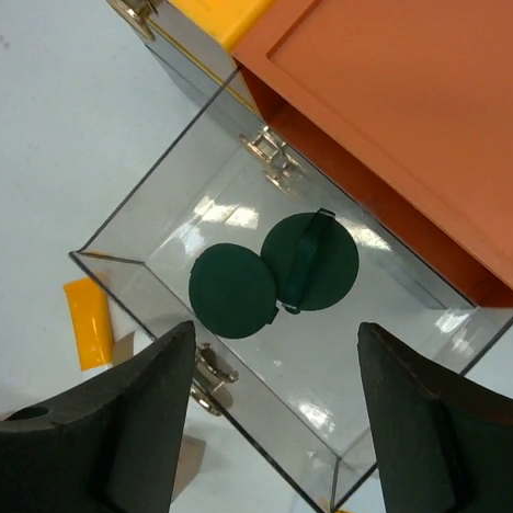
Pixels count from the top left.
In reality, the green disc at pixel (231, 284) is 5 centimeters wide.
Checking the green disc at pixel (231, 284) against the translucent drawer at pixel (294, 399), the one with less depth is the green disc.
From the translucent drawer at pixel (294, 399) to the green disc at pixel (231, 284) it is 19 centimeters.
